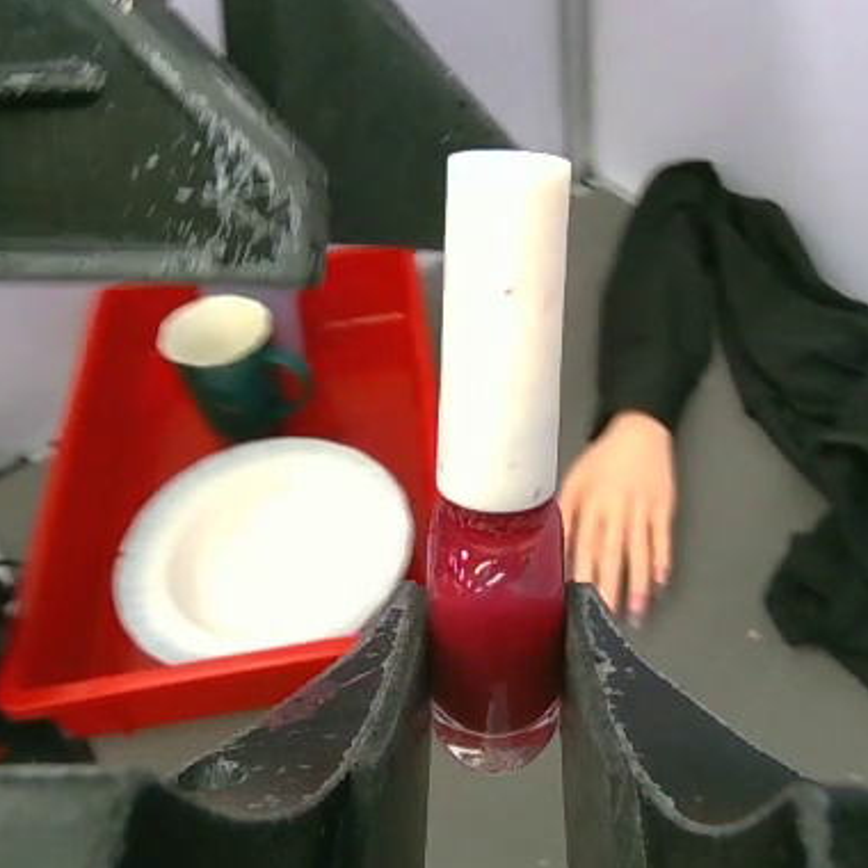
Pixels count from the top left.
Which is closer to where the photo was taken from, the white plate at [275, 547] or the small polish bottle at [496, 542]?
small polish bottle

Estimate the true distance between the white plate at [275, 547] and the small polish bottle at [496, 542]. In centimeters, please.
57.5

Okay, and how long is the small polish bottle at [496, 542], in centimeters?
8.8

What's the depth of the red tray at [384, 348] in this frame, in centimeters?
84.5

open gripper how much for the small polish bottle at [496, 542], in centimeters?
1.6

